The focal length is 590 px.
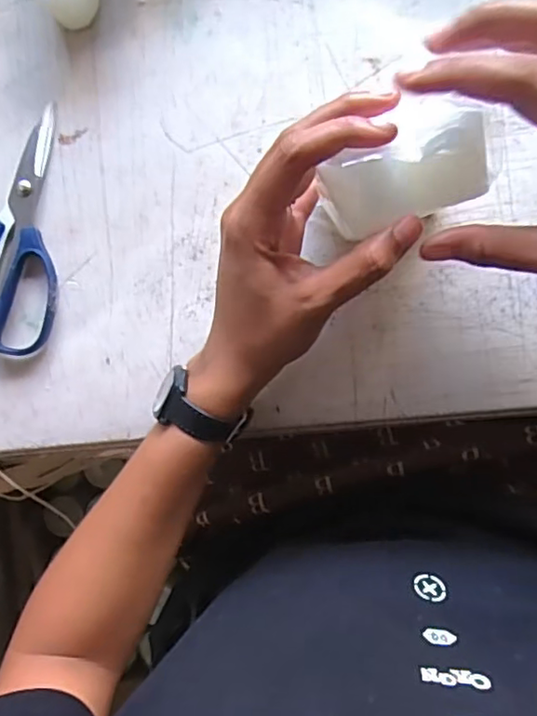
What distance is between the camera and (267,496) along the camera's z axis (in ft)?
1.483

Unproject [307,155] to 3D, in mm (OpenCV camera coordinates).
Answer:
(17, -87, 258)

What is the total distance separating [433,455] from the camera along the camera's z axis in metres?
0.437

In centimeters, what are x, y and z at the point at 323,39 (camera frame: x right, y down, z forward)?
(3.5, -20.3, 38.3)

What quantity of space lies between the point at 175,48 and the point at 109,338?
19.7cm

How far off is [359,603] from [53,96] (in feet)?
1.228

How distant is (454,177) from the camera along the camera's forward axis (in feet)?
0.892

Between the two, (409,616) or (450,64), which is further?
(409,616)

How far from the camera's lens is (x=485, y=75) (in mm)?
233

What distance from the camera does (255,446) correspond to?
483mm

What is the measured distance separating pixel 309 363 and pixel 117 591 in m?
0.178

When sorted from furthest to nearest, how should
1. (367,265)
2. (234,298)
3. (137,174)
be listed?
(137,174) → (234,298) → (367,265)

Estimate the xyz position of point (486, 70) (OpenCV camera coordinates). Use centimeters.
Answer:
(8.2, -10.9, 23.2)

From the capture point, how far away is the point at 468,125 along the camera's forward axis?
26.4 centimetres

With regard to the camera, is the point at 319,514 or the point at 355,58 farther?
the point at 319,514

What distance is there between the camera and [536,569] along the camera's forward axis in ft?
1.164

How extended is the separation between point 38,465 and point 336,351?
0.997ft

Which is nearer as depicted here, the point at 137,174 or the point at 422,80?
the point at 422,80

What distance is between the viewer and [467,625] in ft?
0.977

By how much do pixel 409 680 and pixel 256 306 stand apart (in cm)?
17.6

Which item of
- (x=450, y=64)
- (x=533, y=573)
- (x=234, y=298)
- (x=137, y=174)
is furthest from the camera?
(x=137, y=174)

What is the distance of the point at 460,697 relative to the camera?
23.3 cm

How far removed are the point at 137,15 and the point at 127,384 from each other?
24.7 cm
